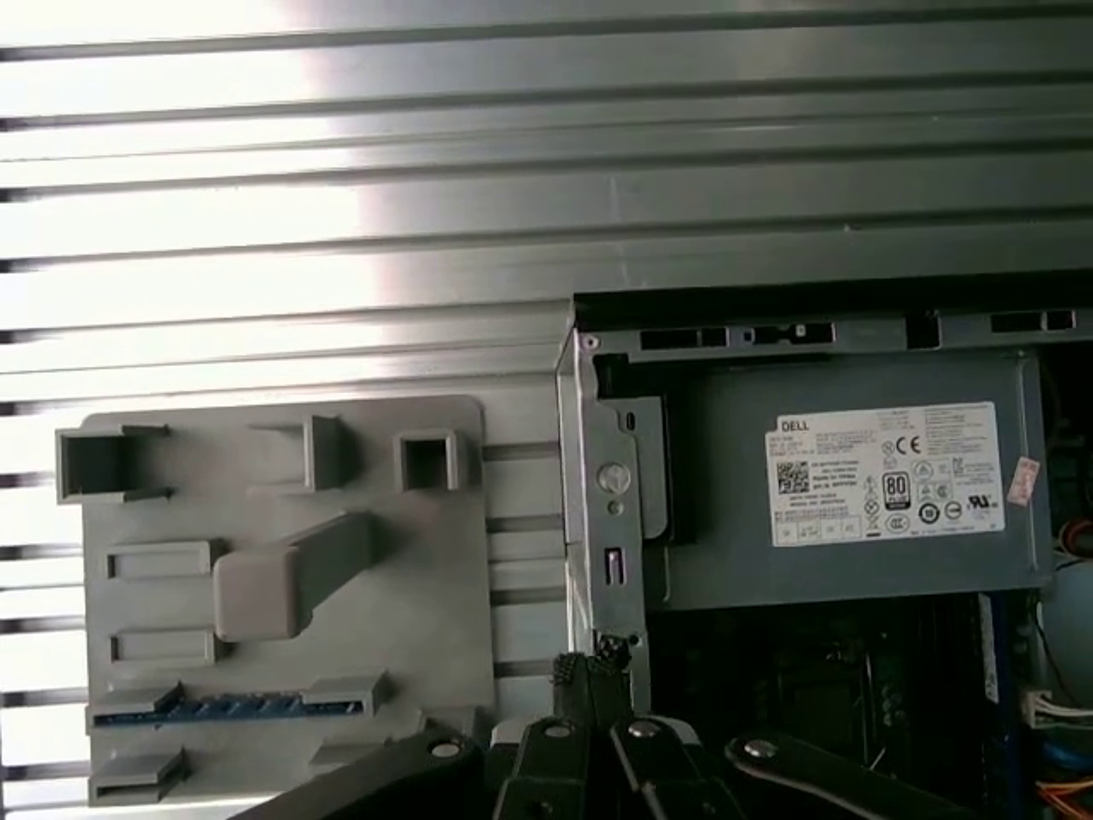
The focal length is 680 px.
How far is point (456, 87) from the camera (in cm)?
38.0
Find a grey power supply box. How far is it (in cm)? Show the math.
Pixel: (856, 477)
Opposite edges: (686, 488), (1037, 466)
Apparent size = sqrt((1037 - 686)**2 + (488 - 466)**2) = 352 px
Physical size ~ 11.7 cm
Distance from the camera = focal length * physical size / apparent size = 680 * 11.7 / 352 = 22.6 cm
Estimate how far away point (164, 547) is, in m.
0.351
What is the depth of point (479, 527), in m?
0.368
